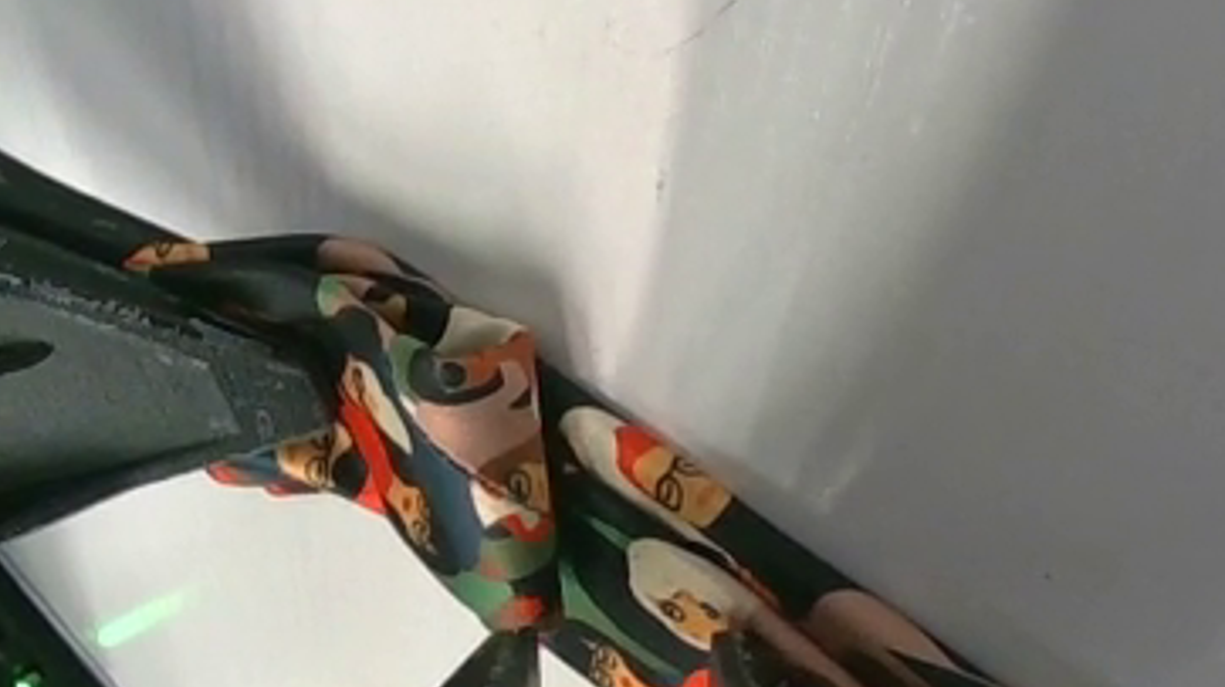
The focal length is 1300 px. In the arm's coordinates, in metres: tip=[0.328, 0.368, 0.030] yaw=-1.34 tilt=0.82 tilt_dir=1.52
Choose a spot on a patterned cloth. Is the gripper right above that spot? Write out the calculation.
Patterned cloth: pixel (553, 509)
Going straight down, the gripper lands at: (639, 600)
Gap right in the image ≈ -0.014 m
Gap up in the image ≈ 0.005 m
Image right, in the arm's axes = (cos(yaw), sin(yaw)) = (cos(-1.34), sin(-1.34)) = (0.229, -0.973)
Image up, in the arm's axes = (-sin(yaw), cos(yaw)) = (0.973, 0.229)
Move = gap right * image right + gap up * image up = -0.014 * (0.229, -0.973) + 0.005 * (0.973, 0.229) = (0.002, 0.015) m
Goal = tip + move = (0.328, 0.368) + (0.002, 0.015) = (0.330, 0.383) m
Length of the move = sqrt(0.002^2 + 0.015^2) = 0.015 m
Lined up (within 0.02 m)? 0.015 < 0.02, so yes
